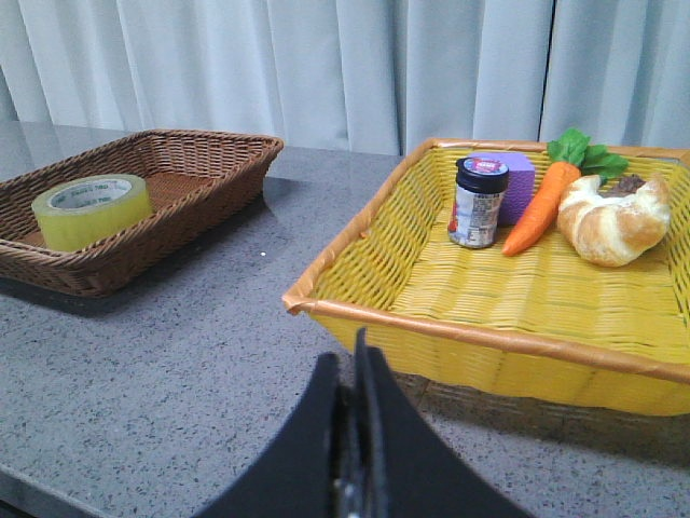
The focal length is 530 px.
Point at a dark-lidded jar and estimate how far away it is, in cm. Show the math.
Location: (482, 177)
Endpoints: (473, 248), (484, 158)
Span in the image = √((484 − 473)² + (248 − 158)²) = 91 px
True span ≈ 8.6 cm
Distance = focal length × true span / span in the image = 530 × 8.6 / 91 = 50.1 cm
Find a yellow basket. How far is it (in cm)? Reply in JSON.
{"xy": [544, 324], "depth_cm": 40.9}
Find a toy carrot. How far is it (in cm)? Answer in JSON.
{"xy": [576, 159], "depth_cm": 56.8}
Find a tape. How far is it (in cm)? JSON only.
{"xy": [82, 210], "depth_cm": 50.9}
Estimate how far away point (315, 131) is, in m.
0.866
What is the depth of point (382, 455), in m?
0.074
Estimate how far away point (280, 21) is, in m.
0.800
